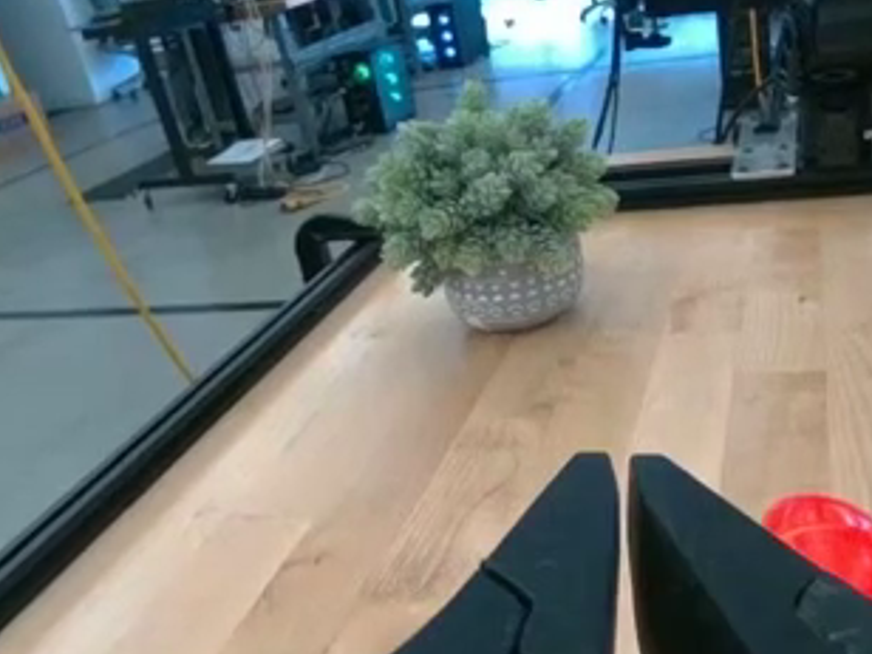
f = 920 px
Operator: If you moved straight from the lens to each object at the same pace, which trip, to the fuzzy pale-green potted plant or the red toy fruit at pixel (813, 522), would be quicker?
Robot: the red toy fruit
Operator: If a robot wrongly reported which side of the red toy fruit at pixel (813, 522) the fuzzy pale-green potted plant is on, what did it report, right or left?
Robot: right
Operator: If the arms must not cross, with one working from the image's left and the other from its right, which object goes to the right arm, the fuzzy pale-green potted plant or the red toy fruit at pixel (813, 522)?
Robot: the red toy fruit
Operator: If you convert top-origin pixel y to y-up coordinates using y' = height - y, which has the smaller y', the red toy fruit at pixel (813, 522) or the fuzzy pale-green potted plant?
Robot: the red toy fruit
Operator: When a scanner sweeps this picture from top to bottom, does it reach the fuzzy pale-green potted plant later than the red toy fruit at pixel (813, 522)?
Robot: no
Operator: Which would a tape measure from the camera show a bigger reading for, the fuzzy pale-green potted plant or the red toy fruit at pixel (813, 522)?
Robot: the fuzzy pale-green potted plant
